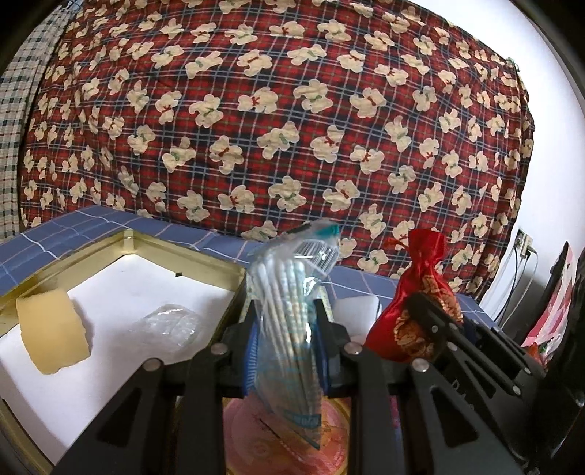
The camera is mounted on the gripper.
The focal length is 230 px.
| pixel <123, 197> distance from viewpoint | 17.5 inches |
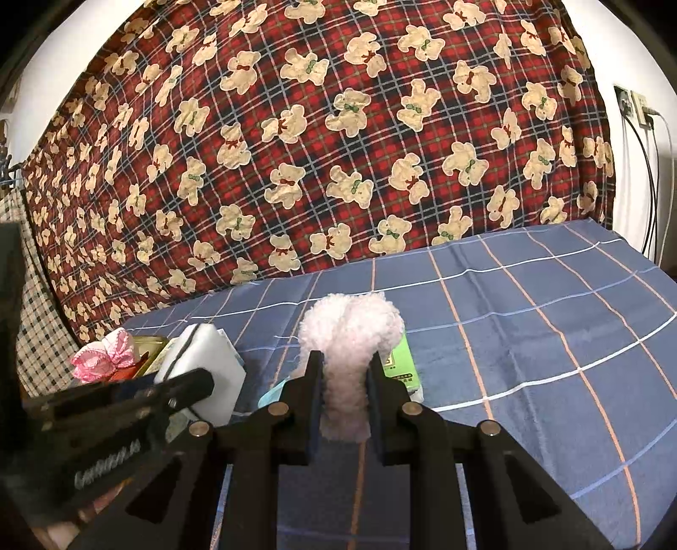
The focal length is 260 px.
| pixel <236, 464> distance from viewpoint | 2.0 inches |
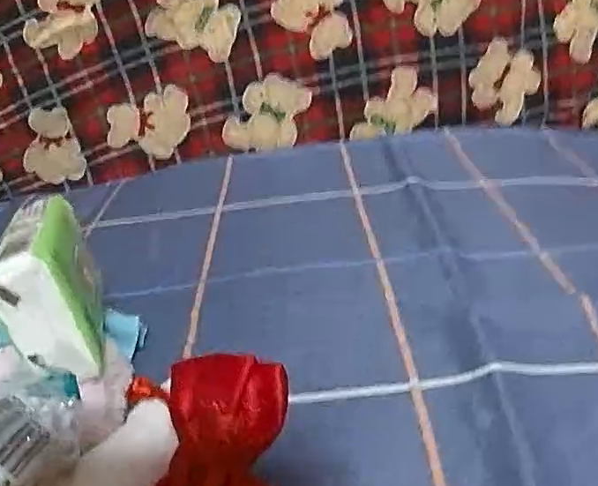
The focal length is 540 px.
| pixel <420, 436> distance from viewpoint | 6.7 inches |
